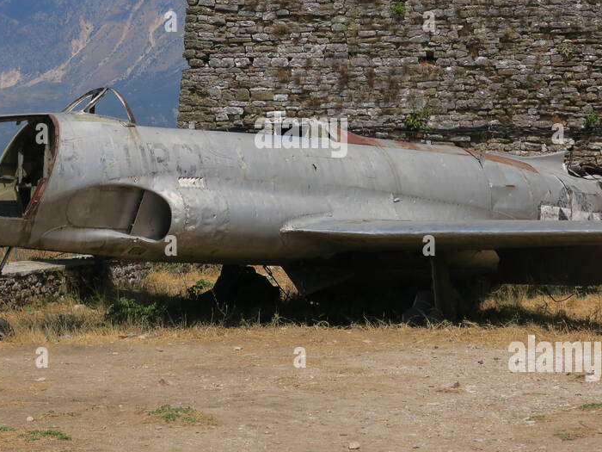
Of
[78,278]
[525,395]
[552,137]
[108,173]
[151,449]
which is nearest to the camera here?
[151,449]

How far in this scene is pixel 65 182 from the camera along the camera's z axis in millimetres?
12053

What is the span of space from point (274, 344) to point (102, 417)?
386cm

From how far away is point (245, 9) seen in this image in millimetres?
21585

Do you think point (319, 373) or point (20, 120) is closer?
point (319, 373)

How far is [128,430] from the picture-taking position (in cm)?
810

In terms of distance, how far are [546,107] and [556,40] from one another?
130 centimetres

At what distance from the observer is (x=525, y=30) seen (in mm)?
20860

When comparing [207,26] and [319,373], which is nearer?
[319,373]

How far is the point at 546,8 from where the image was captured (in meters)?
20.8

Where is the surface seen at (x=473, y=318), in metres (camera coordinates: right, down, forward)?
(2.28, 1.22, 14.39)

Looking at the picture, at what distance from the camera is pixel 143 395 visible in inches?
371

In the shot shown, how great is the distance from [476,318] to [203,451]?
7544 mm

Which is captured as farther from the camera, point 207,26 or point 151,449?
point 207,26

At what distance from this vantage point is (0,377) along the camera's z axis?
10.3m

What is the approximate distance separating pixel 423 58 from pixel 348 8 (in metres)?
1.80

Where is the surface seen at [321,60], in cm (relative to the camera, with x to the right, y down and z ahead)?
(40, -328, 2143)

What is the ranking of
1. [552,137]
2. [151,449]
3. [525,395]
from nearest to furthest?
[151,449]
[525,395]
[552,137]

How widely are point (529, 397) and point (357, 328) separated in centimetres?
436

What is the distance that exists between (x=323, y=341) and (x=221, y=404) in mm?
3544

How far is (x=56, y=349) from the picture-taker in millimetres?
11882

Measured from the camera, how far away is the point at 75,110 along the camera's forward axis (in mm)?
12965

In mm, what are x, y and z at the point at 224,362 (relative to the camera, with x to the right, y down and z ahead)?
(-777, 1384, 11140)
